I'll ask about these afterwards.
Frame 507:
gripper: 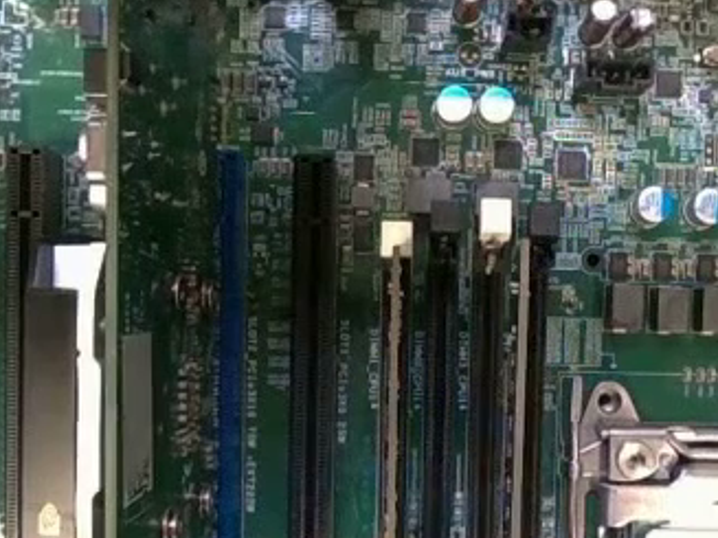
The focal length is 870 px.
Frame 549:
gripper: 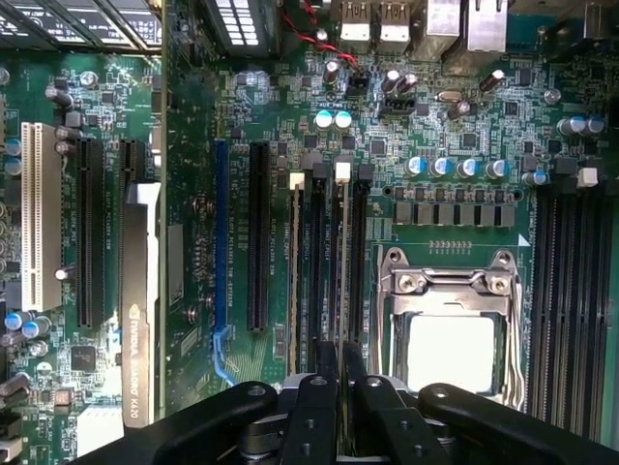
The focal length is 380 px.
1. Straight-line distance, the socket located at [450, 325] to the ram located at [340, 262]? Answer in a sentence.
Measured point to point, the socket located at [450, 325] and the ram located at [340, 262] are 0.062 m apart.
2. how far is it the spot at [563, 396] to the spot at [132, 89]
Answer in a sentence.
Between the spot at [563, 396] and the spot at [132, 89], the distance is 0.267 m.
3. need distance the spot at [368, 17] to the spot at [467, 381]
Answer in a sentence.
The vector from the spot at [368, 17] to the spot at [467, 381] has a length of 0.178 m.
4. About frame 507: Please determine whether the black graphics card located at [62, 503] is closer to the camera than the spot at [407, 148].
Yes
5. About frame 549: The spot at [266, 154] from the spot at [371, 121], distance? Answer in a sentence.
The spot at [266, 154] and the spot at [371, 121] are 0.054 m apart.
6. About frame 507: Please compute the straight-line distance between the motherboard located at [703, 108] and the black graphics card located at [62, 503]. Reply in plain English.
Straight-line distance, the motherboard located at [703, 108] to the black graphics card located at [62, 503]: 0.158 m.
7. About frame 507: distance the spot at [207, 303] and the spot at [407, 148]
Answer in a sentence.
Going straight from the spot at [207, 303] to the spot at [407, 148] covers 0.058 m.
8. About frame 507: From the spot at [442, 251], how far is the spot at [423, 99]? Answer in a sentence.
The Euclidean distance from the spot at [442, 251] to the spot at [423, 99] measures 0.038 m.
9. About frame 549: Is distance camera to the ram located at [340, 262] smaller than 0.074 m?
No
